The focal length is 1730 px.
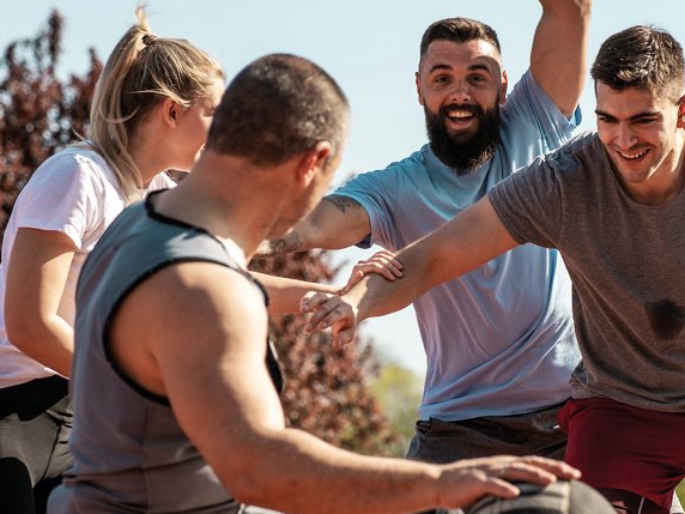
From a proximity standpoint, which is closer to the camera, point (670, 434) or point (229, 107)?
point (229, 107)

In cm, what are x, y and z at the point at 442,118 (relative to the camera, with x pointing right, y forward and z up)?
(32, 556, 45)

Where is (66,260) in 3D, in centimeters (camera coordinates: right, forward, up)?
(-68, 434, -1)

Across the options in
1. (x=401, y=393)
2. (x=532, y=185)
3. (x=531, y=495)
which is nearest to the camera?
(x=531, y=495)

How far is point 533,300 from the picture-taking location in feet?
17.7

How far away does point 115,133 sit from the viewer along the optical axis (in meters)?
4.53

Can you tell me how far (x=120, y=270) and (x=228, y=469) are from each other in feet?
1.46

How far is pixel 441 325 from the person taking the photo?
546cm

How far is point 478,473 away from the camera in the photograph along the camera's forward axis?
298cm

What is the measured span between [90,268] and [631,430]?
79.3 inches

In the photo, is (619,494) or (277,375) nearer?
(277,375)

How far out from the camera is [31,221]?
4.32 metres

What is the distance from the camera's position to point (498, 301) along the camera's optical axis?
5.38 metres

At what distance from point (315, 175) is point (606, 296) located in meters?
1.76

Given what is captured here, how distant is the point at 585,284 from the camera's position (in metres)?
4.90

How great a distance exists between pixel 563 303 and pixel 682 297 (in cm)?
77

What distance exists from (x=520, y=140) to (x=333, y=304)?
1.60m

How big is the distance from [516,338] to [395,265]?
894mm

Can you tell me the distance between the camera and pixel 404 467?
2983 millimetres

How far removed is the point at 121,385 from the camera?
10.5ft

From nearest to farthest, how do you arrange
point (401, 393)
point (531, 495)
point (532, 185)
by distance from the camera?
point (531, 495) < point (532, 185) < point (401, 393)

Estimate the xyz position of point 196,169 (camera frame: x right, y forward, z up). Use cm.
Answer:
(-28, 334, 17)

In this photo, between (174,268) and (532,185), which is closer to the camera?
(174,268)
